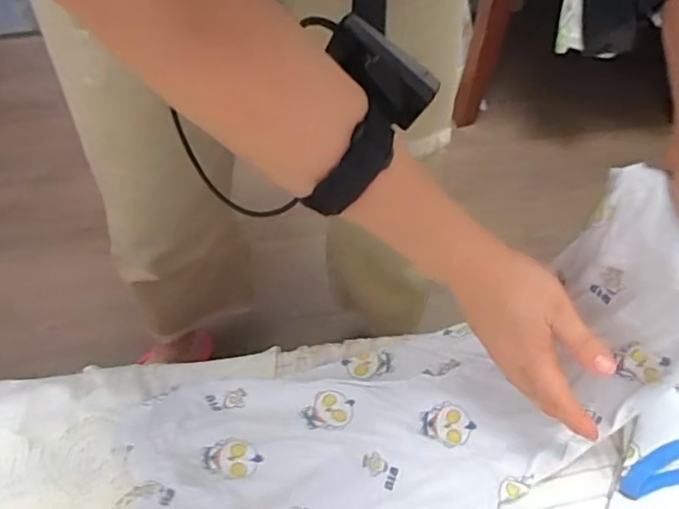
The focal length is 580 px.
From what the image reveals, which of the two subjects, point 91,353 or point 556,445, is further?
point 91,353

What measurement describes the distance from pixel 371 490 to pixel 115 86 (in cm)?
40.0

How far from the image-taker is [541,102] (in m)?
1.47

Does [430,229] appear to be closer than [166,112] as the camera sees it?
Yes

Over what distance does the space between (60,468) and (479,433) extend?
0.34 m

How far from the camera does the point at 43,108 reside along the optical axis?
142.6 cm

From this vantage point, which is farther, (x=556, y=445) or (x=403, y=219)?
(x=556, y=445)

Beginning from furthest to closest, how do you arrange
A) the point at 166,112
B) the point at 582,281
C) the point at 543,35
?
the point at 543,35, the point at 166,112, the point at 582,281

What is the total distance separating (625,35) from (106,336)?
1.00 metres

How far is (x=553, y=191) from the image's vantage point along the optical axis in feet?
4.59

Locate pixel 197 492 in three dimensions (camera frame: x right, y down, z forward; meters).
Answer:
(-0.103, 0.174, 0.406)

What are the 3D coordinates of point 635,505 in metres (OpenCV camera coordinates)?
(0.224, 0.190, 0.419)

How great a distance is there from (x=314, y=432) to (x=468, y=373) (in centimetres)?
13.9

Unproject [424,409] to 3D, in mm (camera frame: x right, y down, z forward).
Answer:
(71, 130, 473)

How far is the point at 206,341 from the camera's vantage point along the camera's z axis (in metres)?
1.06

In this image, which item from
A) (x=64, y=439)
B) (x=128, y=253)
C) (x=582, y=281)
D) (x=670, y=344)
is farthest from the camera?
(x=128, y=253)

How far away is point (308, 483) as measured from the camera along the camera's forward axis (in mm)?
421

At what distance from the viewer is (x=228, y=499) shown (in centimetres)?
40.6

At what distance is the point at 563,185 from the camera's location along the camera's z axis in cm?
139.5

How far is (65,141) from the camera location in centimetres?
135.7

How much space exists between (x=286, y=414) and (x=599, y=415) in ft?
0.79

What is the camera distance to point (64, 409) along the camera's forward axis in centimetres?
48.4

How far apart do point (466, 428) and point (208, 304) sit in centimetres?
54.3
